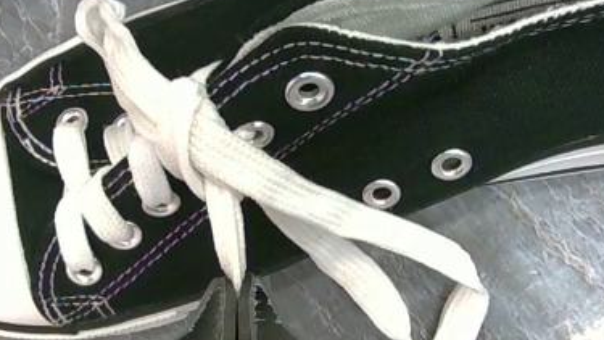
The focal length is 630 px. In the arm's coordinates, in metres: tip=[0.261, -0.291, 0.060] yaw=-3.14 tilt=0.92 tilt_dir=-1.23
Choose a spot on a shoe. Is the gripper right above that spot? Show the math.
Shoe: pixel (569, 33)
Spot straight below the gripper: (305, 268)
Gap right in the picture: about 0.069 m
Gap up in the picture: about 0.055 m
Picture right, in the arm's axes = (cos(yaw), sin(yaw)) = (cos(-3.14), sin(-3.14)) = (-1.000, -0.002)
Picture up, in the arm's axes = (-sin(yaw), cos(yaw)) = (0.002, -1.000)
Move = gap right * picture right + gap up * picture up = 0.069 * (-1.000, -0.002) + 0.055 * (0.002, -1.000) = (-0.069, -0.055) m
Target = tip + move = (0.261, -0.291) + (-0.069, -0.055) = (0.192, -0.346) m
Distance to move = sqrt((-0.069)^2 + (-0.055)^2) = 0.088 m
Lined up (within 0.02 m)? 0.088 >= 0.02, so no
